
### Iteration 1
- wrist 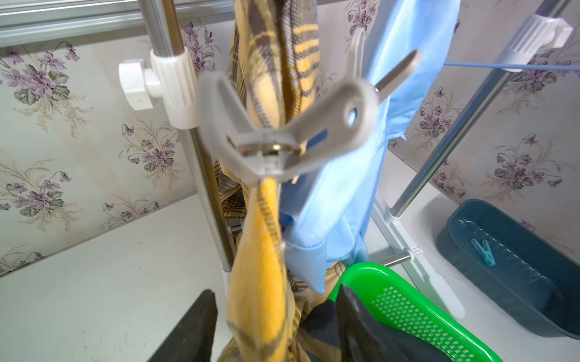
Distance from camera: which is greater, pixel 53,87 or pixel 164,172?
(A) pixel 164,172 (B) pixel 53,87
A

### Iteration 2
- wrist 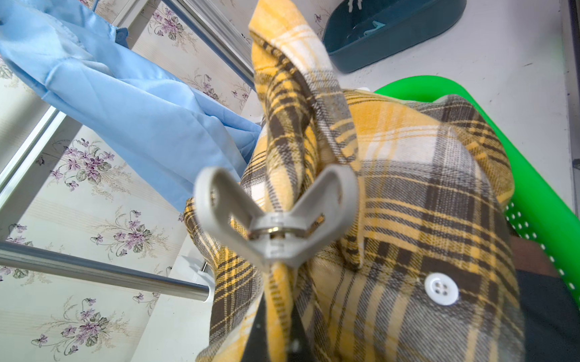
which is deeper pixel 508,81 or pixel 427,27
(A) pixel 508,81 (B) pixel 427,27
B
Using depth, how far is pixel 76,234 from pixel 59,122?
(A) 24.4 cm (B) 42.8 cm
A
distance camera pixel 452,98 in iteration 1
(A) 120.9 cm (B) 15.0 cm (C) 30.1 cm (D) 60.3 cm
D

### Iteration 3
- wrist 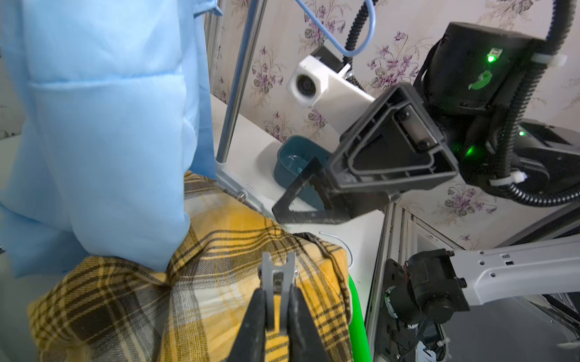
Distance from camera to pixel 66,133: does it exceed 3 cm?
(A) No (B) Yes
B
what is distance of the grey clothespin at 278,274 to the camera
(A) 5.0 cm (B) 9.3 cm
B
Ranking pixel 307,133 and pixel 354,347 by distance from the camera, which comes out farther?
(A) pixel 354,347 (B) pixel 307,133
B
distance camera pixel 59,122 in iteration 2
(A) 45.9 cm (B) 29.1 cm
A
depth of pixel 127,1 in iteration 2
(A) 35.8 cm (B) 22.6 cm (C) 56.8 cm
C
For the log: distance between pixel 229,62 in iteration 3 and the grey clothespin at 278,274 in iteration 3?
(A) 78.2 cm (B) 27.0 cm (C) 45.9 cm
A
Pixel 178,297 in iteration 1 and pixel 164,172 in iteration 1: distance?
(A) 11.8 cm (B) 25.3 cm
B
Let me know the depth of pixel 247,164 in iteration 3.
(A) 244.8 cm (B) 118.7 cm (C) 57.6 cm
C
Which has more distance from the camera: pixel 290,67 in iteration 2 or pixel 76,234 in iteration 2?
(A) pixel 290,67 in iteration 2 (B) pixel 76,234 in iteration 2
B
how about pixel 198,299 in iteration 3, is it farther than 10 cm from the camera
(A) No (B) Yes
B
